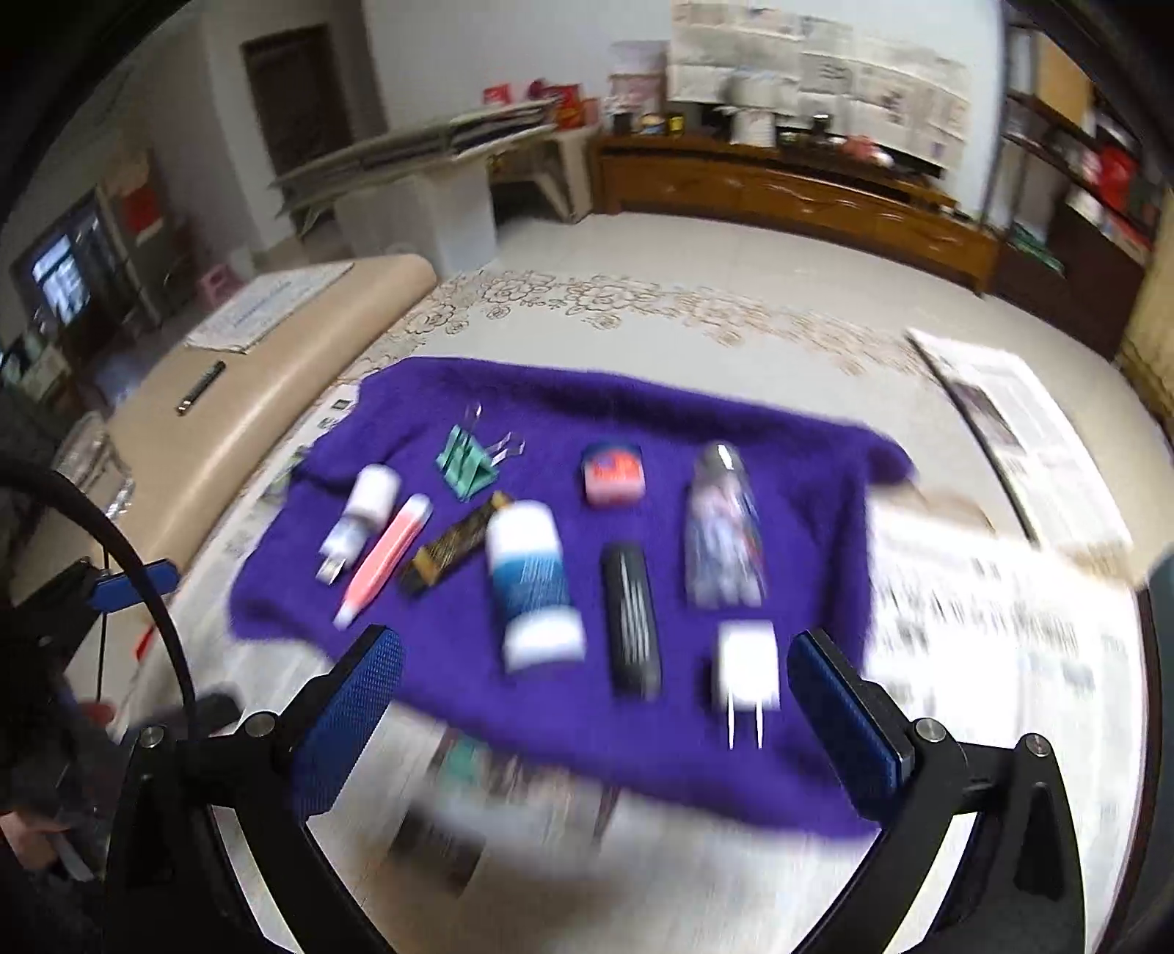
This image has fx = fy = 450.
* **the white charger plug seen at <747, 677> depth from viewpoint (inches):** 7
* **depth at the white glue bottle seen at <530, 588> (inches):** 8
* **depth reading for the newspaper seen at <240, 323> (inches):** 17
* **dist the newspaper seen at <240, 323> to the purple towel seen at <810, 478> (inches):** 26
